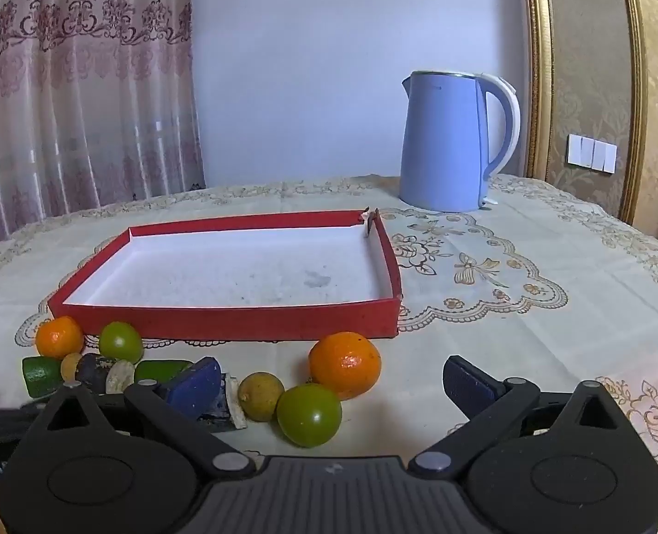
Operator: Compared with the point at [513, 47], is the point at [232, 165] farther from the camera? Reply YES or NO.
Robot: YES
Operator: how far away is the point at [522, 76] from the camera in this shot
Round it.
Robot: The depth of the point at [522, 76] is 82cm.
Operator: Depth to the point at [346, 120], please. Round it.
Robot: The range from the camera to the point at [346, 120] is 110cm.
